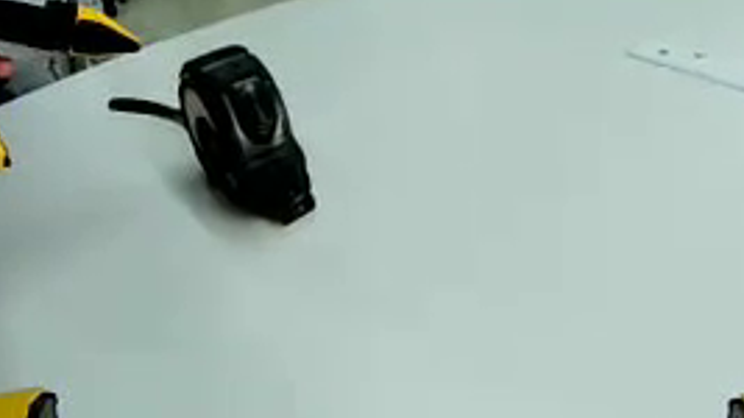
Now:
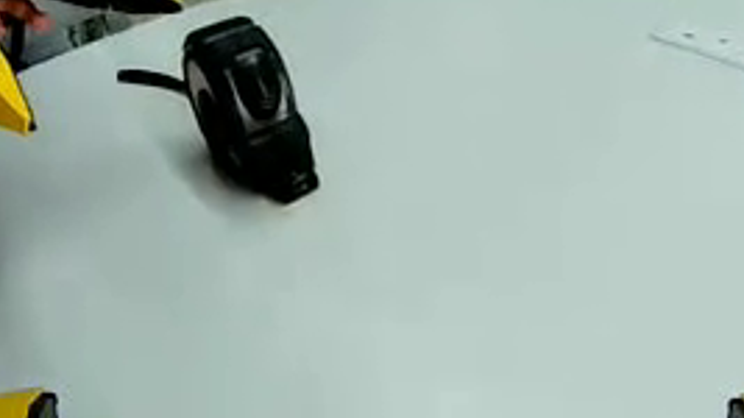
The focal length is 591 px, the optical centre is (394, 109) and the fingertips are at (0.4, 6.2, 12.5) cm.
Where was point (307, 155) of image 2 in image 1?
[304, 177]
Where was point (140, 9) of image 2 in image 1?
[100, 50]
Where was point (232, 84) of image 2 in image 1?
[230, 110]
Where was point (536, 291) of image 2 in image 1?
[528, 299]
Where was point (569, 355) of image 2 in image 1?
[563, 359]
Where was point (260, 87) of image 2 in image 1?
[257, 113]
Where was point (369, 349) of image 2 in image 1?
[369, 358]
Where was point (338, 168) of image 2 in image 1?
[334, 190]
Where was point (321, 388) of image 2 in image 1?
[325, 396]
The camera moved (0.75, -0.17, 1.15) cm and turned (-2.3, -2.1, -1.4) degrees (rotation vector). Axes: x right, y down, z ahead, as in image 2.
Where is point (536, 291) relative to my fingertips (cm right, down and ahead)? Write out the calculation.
Match in image 1: (528, 299)
Lens distortion: too large to triangulate
Depth ≈ 23.4 cm
Right of the camera ≈ 5.9 cm
Down from the camera ≈ 7.6 cm
Offset = (right, down, depth) - fingertips = (5.9, 7.6, 23.4) - (0.4, 6.2, 12.5) = (5.5, 1.4, 10.9) cm
Between the fingers? no
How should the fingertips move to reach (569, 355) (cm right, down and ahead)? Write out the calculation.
Match in image 1: (563, 359)
Lens distortion: too large to triangulate
Depth ≈ 20.3 cm
Right of the camera ≈ 6.6 cm
Down from the camera ≈ 9.3 cm
Offset = (right, down, depth) - fingertips = (6.6, 9.3, 20.3) - (0.4, 6.2, 12.5) = (6.2, 3.1, 7.8) cm
Between the fingers? no
